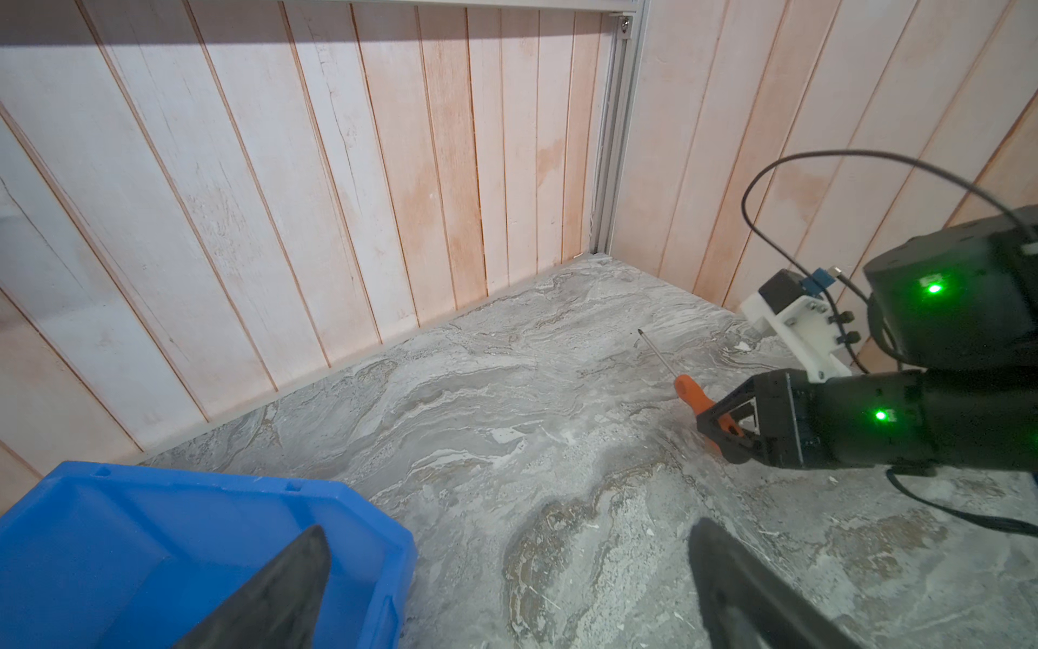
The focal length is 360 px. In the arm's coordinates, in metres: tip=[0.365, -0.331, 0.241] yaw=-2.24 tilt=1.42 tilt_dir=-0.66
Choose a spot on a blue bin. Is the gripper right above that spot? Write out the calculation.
Blue bin: pixel (127, 546)
Going straight down, the gripper lands: below the image
Error right in the image: about -0.301 m
Error up in the image: about 0.095 m
Image right, in the arm's axes = (cos(yaw), sin(yaw)) = (cos(-2.24), sin(-2.24)) = (-0.620, -0.784)
Image up, in the arm's axes = (-sin(yaw), cos(yaw)) = (0.784, -0.620)
Move = error right * image right + error up * image up = -0.301 * (-0.620, -0.784) + 0.095 * (0.784, -0.620) = (0.261, 0.177) m
Target = tip + move = (0.365, -0.331) + (0.261, 0.177) = (0.626, -0.154) m
Length of the move = sqrt(0.261^2 + 0.177^2) = 0.315 m
Lined up (within 0.02 m)? 0.315 >= 0.02, so no
